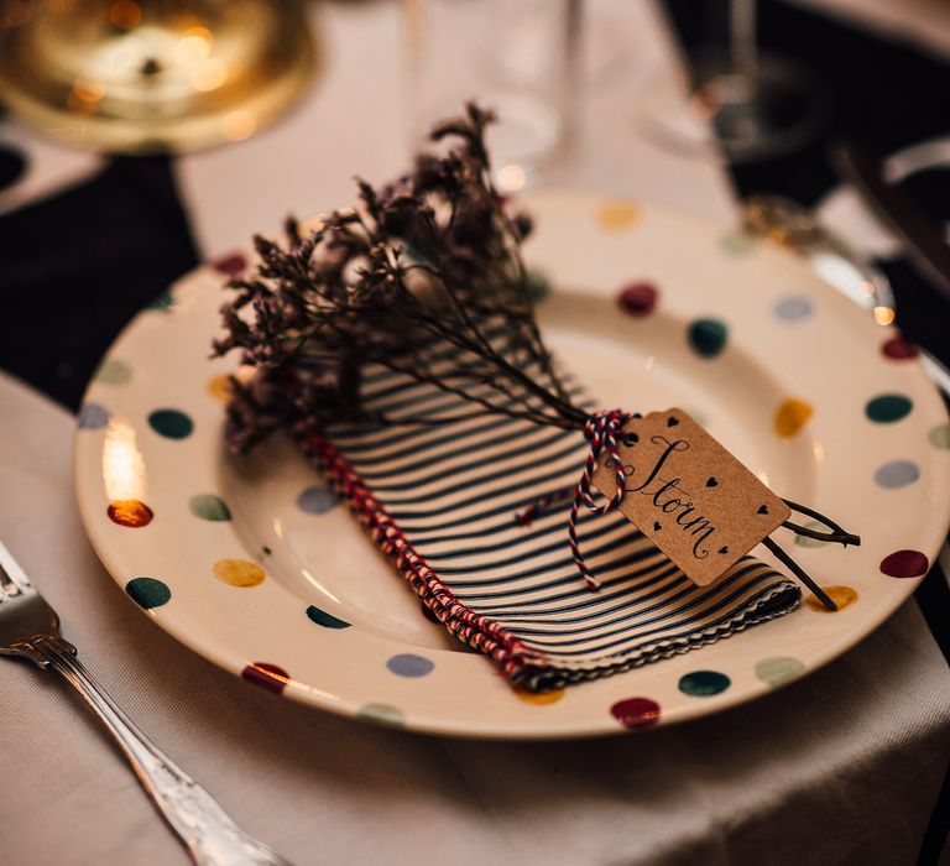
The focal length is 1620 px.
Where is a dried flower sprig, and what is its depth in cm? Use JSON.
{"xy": [396, 304], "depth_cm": 52.1}
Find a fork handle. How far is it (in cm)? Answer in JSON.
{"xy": [162, 775], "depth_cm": 44.5}
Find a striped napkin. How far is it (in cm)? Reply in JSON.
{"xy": [513, 562], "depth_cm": 50.2}
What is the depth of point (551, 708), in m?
0.433
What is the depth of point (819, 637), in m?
0.447
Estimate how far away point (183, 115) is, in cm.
71.4
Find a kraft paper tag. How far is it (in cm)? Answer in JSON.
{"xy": [690, 495], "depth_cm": 47.6}
